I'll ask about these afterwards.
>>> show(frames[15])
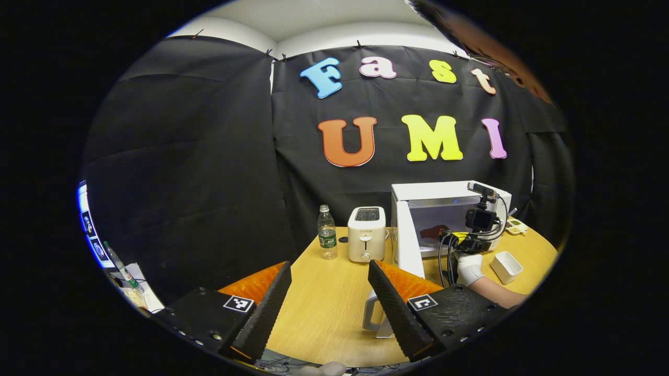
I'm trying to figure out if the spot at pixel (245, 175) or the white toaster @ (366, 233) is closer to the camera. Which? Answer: the white toaster @ (366, 233)
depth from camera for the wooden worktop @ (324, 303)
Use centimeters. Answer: 32.4 cm
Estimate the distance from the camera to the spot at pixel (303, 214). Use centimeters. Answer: 90.1 cm
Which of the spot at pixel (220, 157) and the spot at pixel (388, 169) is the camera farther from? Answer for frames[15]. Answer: the spot at pixel (388, 169)
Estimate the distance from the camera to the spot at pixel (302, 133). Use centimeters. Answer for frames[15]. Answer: 82.4 cm
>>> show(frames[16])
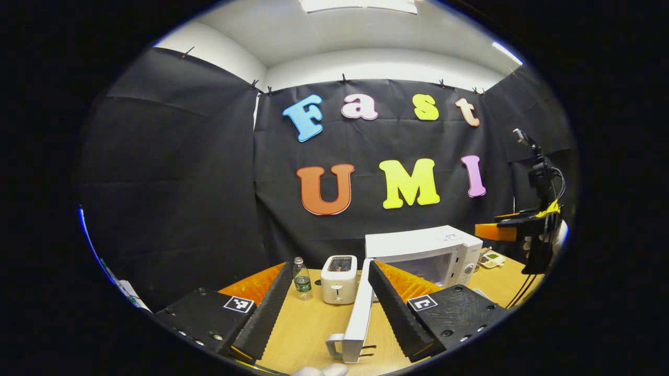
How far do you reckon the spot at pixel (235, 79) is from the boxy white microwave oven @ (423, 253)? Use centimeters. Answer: 129.6 cm
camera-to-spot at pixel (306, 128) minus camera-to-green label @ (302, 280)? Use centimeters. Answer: 42.8 cm
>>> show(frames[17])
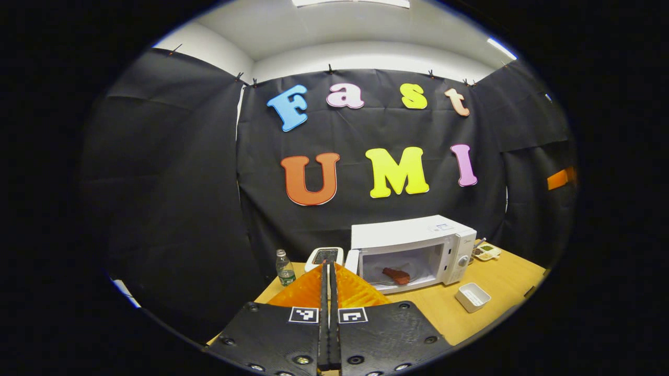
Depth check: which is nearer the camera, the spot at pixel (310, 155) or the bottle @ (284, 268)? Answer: the bottle @ (284, 268)
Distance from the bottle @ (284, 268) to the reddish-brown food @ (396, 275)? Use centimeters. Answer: 37.4 cm
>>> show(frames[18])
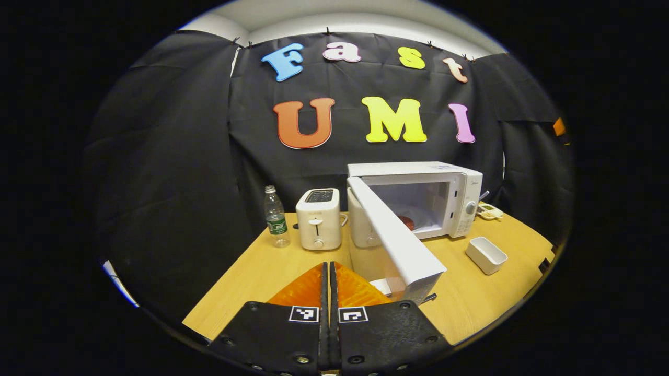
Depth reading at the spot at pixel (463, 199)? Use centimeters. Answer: 37.6 cm
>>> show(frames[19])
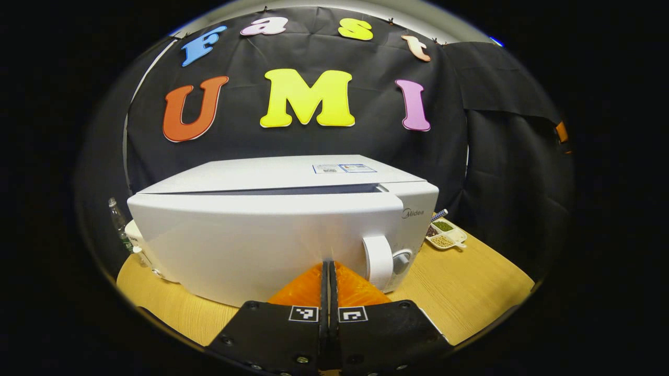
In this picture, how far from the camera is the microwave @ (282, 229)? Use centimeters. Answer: 12.3 cm
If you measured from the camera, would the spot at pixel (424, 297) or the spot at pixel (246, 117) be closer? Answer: the spot at pixel (424, 297)
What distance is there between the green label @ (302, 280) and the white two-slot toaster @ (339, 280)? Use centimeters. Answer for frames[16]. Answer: 12.7 cm
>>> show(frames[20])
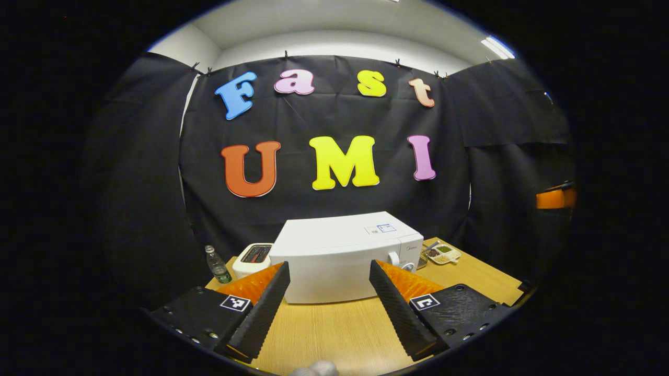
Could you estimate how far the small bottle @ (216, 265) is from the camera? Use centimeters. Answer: 37.5 cm
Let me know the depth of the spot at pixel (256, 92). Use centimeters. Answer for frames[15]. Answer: 65.9 cm
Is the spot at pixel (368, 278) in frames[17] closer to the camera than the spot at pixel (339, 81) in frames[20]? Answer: yes
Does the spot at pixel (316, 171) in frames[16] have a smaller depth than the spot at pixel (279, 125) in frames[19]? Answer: no
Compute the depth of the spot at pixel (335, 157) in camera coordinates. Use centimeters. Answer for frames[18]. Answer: 79.3 cm
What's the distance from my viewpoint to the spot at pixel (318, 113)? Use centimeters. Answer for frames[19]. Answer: 55.7 cm
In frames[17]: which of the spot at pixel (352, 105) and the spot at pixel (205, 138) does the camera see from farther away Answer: the spot at pixel (352, 105)
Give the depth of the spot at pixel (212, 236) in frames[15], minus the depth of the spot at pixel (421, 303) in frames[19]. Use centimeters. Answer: 34.2 cm
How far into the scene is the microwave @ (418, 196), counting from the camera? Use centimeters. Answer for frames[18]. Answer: 57.0 cm
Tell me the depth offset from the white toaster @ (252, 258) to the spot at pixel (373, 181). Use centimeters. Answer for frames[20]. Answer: 40.8 cm
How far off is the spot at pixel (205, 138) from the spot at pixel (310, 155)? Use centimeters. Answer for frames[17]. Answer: 55.0 cm
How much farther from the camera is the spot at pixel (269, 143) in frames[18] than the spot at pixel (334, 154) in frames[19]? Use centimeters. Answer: 12.8 cm
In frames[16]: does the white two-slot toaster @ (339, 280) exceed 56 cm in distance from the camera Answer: no
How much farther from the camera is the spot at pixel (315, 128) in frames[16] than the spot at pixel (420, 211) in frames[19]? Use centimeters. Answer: 73.5 cm
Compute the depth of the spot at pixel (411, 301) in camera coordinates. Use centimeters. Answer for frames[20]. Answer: 6.5 cm
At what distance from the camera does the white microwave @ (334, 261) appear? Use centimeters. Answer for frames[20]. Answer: 34.5 cm
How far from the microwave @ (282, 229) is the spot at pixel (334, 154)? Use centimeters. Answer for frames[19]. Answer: 52.0 cm
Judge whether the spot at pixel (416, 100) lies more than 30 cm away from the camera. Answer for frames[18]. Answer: yes
